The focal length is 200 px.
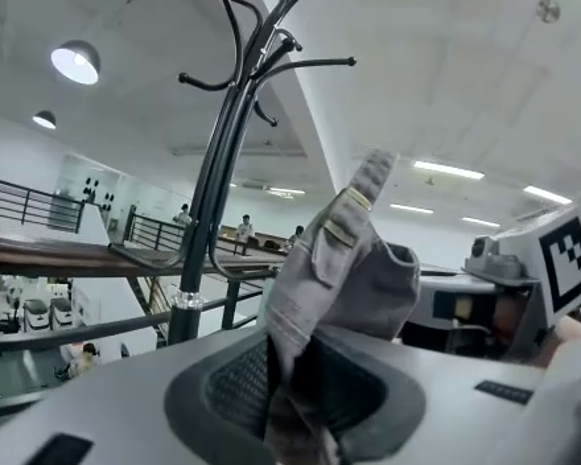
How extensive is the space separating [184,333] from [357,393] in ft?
1.00

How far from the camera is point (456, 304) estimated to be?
4.21 inches

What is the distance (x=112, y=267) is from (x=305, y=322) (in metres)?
0.57

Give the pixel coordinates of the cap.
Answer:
(343, 276)

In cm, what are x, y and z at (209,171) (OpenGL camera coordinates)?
(-12.4, 9.4, -28.5)

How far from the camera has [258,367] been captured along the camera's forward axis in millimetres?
81

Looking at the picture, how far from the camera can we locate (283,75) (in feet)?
3.58

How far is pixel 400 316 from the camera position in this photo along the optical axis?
0.346ft

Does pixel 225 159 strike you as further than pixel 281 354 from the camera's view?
Yes

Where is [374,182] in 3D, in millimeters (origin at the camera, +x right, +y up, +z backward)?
(47, 28, -105)

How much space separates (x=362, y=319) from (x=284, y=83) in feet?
4.90

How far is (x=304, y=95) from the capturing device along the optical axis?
1.25 meters

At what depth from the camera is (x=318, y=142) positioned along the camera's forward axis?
6.109 ft

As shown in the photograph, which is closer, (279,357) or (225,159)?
(279,357)

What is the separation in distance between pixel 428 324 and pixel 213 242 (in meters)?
0.29

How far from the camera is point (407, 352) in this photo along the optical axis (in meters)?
0.07

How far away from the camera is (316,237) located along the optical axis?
97 mm

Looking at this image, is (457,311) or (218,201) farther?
(218,201)

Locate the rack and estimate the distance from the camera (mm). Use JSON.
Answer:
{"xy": [209, 194], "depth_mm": 288}
